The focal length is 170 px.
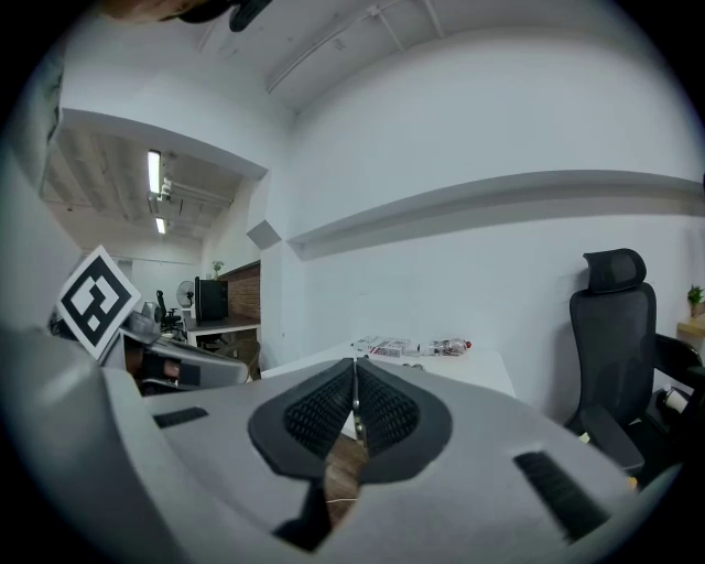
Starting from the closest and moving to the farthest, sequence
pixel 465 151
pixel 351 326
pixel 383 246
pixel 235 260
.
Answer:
pixel 465 151, pixel 383 246, pixel 351 326, pixel 235 260

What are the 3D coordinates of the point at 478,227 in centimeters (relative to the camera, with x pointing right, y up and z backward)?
(58.9, 24.0, -65.7)

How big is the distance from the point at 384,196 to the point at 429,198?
0.22m

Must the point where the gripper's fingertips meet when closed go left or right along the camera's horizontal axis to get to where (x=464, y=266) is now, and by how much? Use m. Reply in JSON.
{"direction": "right", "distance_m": 0.527}

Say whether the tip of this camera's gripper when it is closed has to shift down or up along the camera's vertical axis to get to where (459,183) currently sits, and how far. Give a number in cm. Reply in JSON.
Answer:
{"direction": "up", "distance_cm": 45.2}

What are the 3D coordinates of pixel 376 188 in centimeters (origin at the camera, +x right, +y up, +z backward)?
(11.9, 47.3, -81.3)

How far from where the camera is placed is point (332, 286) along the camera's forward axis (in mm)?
1164

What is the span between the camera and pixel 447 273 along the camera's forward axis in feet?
2.43

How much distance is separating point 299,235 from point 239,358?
3.874 ft

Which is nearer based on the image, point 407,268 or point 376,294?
point 407,268

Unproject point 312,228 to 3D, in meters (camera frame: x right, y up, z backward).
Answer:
(-0.282, 0.338, -1.086)

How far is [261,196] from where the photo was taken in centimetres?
125.2

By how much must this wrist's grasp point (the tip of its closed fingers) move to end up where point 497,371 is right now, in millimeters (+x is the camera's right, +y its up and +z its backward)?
(501, -269, -312)

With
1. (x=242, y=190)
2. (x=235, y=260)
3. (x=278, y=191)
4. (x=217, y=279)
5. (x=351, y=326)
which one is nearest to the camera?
(x=351, y=326)

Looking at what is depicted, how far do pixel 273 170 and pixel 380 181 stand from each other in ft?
3.39

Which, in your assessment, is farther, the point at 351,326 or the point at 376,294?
the point at 351,326

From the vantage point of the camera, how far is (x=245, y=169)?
1.19 metres

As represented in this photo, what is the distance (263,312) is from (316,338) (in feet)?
1.84

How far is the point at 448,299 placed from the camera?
731mm

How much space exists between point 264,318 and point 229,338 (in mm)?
2063

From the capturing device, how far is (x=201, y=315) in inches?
60.27

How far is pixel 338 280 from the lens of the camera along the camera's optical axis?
3.718ft

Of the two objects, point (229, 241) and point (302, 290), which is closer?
point (302, 290)

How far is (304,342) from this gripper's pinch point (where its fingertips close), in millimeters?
1365

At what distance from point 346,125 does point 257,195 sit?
3.231 feet

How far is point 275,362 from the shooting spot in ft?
3.99

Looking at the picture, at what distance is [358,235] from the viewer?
3.456ft
